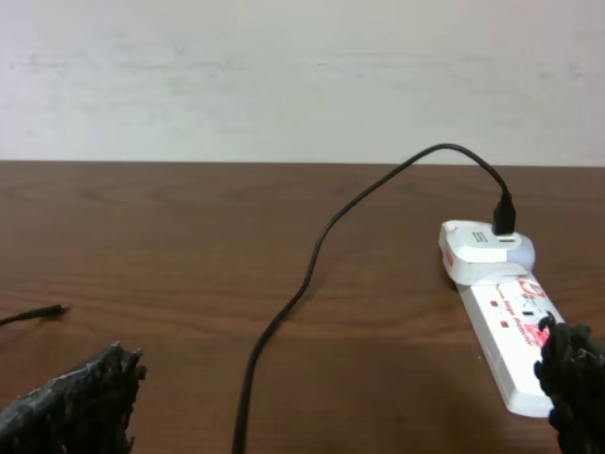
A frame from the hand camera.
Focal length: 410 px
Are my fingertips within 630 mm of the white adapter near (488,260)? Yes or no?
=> yes
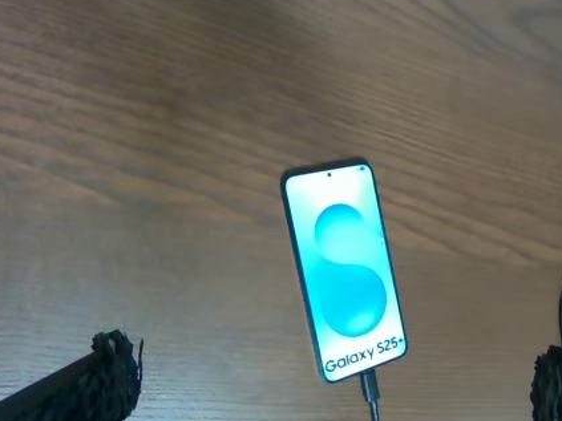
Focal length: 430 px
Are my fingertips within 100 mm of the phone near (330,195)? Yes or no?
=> no
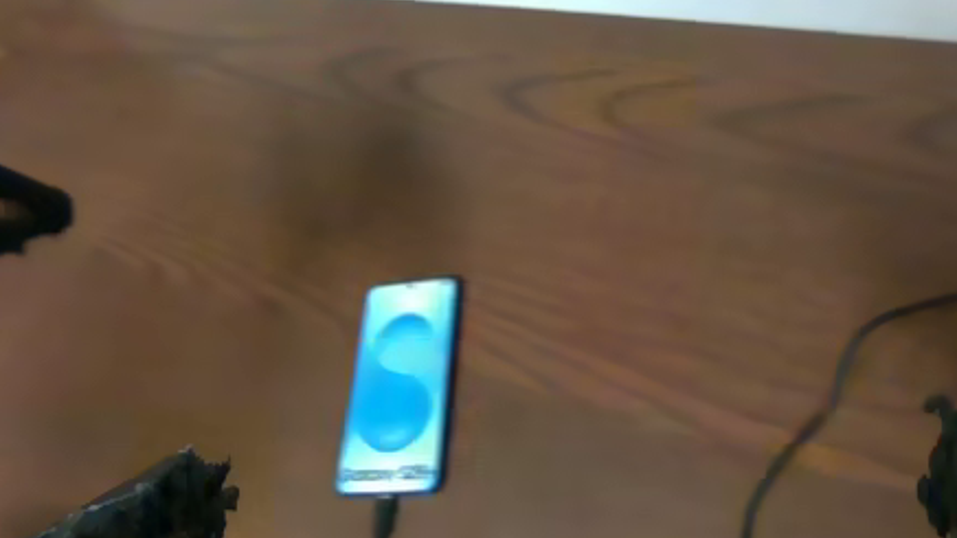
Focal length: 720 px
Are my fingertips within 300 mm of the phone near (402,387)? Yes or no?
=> no
